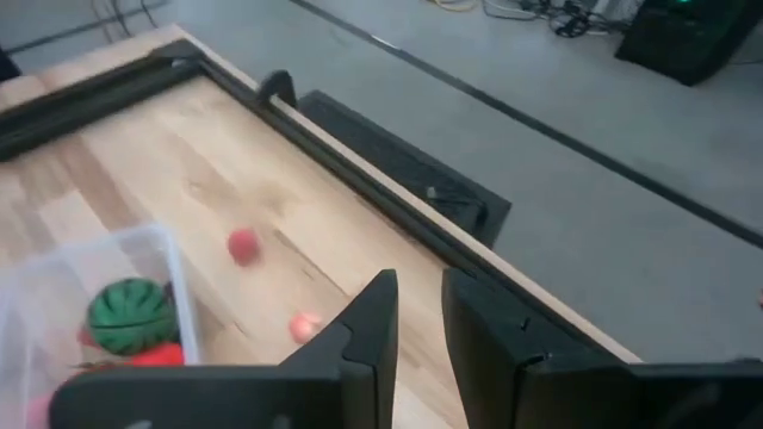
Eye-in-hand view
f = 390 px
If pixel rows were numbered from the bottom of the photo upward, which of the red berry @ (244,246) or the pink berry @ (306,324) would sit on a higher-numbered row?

The red berry

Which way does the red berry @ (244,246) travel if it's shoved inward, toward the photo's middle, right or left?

Right

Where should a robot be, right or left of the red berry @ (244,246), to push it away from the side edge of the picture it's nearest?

Left

